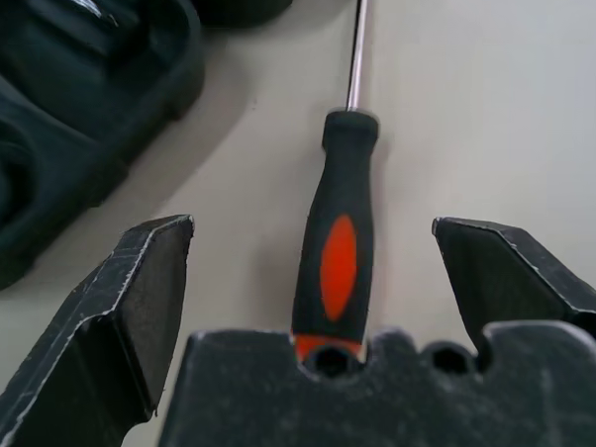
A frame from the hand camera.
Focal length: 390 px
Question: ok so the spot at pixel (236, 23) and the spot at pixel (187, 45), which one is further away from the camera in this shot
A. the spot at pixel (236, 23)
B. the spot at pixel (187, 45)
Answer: A.

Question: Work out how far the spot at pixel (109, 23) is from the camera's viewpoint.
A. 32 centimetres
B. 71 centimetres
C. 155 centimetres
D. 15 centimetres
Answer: D.

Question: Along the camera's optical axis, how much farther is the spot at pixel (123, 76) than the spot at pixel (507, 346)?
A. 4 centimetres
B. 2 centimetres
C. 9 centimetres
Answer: C.

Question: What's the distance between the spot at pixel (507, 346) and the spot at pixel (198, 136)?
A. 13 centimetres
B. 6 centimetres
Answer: A.

